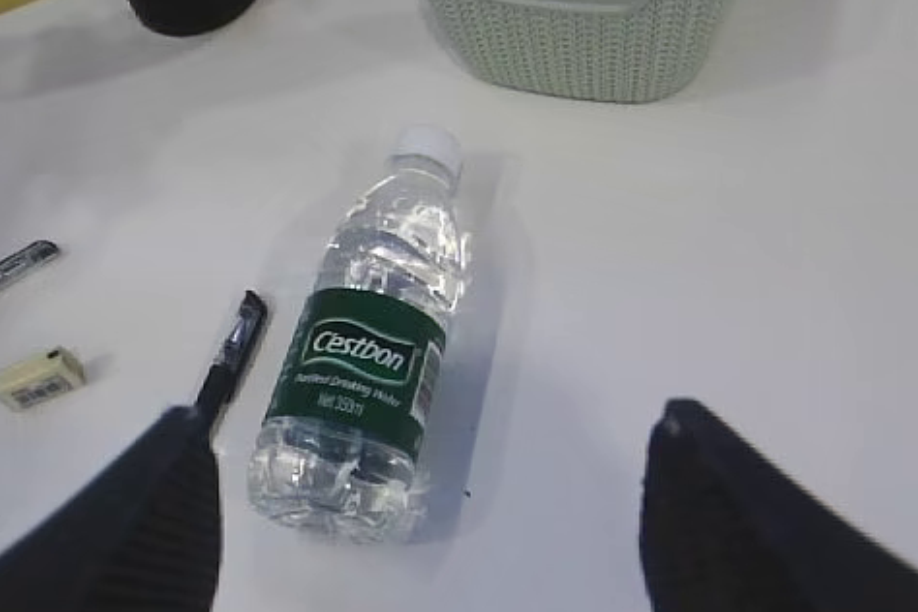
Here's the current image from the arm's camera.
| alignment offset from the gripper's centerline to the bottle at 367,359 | left: 1.8 cm and down: 11.4 cm |
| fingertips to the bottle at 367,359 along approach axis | 19.9 cm |
